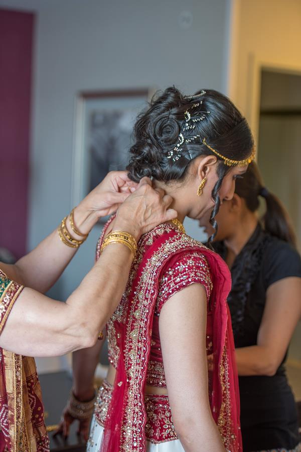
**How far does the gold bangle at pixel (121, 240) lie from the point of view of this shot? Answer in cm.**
155.0 centimeters

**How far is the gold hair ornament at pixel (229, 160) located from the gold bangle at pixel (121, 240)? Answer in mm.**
297 millimeters

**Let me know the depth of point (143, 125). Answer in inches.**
67.6 inches

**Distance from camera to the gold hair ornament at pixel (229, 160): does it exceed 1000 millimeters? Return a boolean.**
true

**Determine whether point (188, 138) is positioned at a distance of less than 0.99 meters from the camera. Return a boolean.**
false

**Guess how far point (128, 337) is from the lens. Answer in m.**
1.628 meters

